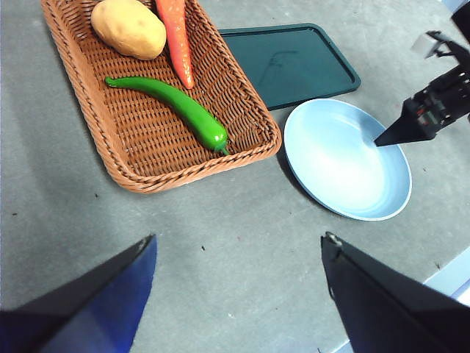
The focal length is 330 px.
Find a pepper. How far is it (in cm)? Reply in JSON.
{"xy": [194, 115], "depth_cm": 38.1}
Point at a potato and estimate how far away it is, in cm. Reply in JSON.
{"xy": [129, 29], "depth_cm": 38.8}
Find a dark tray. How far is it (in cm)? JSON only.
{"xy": [289, 62], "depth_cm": 55.0}
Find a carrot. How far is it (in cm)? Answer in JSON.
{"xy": [177, 37], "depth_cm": 42.4}
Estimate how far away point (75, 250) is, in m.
0.31
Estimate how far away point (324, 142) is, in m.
0.48
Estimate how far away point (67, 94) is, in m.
0.39
